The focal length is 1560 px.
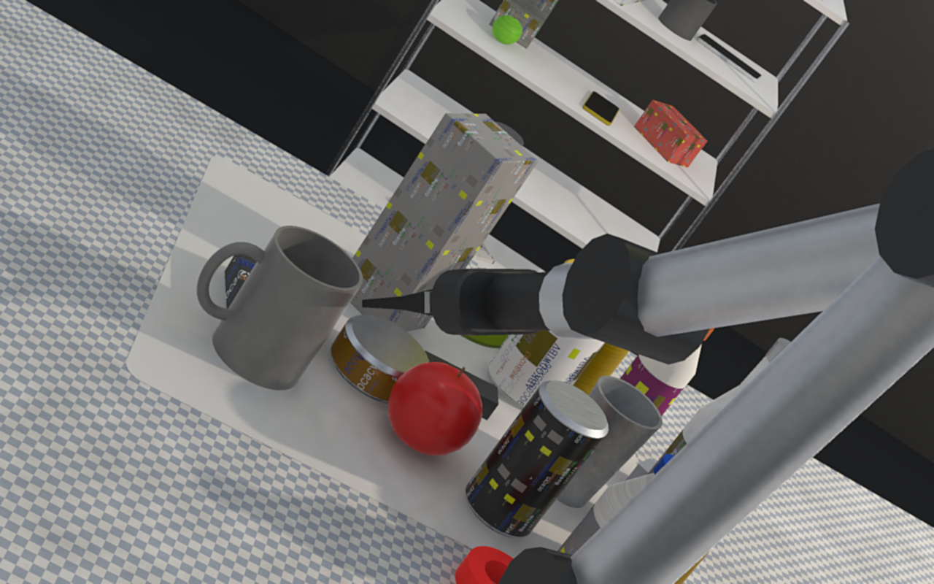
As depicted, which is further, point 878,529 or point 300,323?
point 878,529

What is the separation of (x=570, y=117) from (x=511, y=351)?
127.01 inches

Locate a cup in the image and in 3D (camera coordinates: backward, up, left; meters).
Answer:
[617, 439], at (-1.329, -0.125, -0.128)

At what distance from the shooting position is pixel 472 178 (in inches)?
53.91

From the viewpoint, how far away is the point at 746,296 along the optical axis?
895 mm

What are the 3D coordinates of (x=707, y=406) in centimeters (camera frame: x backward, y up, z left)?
(-132.5, -9.8, -20.4)

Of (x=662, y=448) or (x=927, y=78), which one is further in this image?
(x=927, y=78)

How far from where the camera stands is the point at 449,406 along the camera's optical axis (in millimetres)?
1264

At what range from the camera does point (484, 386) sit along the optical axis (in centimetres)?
141.9

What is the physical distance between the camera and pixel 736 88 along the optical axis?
10.162 feet

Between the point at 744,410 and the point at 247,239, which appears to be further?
the point at 247,239

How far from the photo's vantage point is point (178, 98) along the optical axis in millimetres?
1604

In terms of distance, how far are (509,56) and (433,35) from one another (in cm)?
142.1

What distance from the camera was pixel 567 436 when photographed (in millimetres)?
1224

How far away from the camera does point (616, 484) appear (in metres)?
1.181

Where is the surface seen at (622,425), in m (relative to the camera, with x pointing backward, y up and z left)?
(-1.322, -0.114, -0.131)

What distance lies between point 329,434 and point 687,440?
1.006ft

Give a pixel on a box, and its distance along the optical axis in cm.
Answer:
[440, 212], 139.0 cm

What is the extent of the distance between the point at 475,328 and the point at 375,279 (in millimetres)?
332
